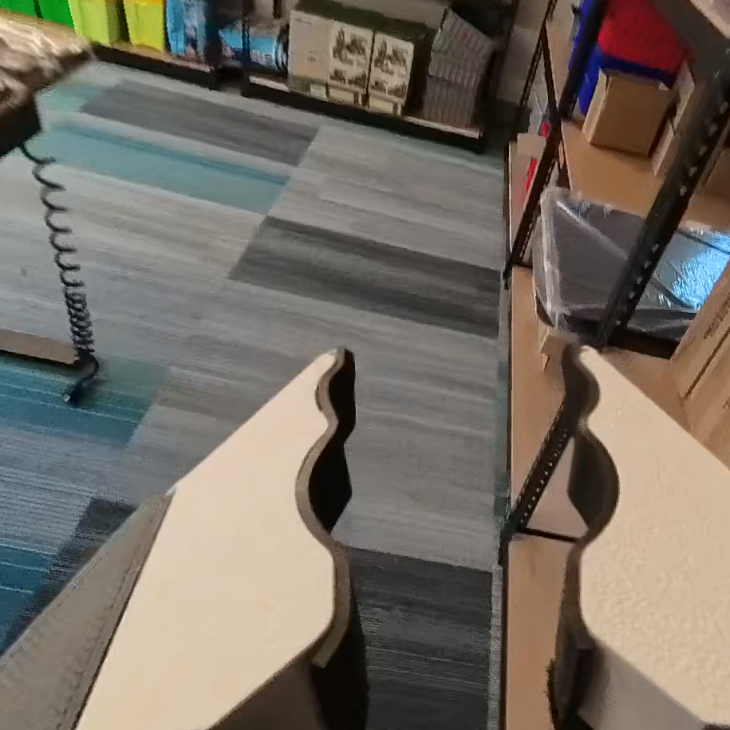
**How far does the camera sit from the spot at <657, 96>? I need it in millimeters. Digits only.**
1799

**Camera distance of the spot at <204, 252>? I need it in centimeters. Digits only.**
232.9

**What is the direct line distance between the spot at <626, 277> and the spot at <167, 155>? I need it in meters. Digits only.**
2.250

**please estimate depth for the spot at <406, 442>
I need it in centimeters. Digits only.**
176.1

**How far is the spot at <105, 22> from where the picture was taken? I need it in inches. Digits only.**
129.3

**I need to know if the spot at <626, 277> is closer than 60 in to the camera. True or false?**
true

